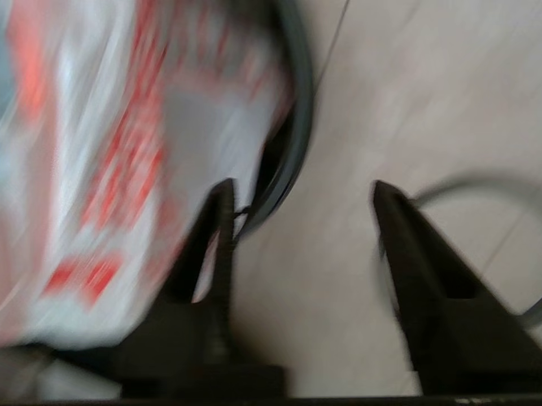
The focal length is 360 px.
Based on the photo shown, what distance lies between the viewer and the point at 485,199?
462mm

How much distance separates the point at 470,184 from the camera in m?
0.459

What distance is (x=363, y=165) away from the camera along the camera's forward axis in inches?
18.95

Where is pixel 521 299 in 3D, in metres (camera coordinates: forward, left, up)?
(0.504, -0.352, -0.136)

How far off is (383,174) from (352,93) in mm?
113

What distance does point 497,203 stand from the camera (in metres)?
0.460

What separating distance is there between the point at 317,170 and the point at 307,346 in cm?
31.7

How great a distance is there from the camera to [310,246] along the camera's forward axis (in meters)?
0.547

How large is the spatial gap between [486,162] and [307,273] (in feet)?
0.951

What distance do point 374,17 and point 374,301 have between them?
0.394m

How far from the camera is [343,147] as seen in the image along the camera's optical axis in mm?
478

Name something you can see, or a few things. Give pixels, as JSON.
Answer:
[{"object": "bag", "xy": [100, 168]}]

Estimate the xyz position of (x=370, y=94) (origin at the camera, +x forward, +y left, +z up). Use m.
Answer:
(0.445, -0.121, 0.133)

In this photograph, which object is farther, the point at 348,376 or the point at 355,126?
the point at 348,376

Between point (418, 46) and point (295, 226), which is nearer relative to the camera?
point (418, 46)

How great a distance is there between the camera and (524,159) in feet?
1.422

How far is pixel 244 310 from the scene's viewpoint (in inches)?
24.60
